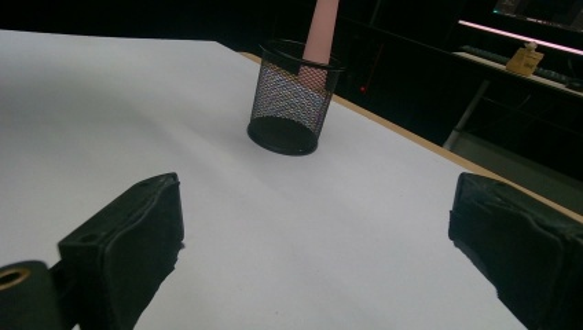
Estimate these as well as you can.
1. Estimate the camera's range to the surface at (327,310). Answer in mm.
176 millimeters.
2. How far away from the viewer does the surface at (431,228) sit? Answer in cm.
26.9 centimeters.
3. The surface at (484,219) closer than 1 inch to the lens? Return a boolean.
False
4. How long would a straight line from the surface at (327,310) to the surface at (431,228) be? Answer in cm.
14.3 centimeters.
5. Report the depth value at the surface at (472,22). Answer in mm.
1398 millimeters.
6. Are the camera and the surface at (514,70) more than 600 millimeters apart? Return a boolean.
True
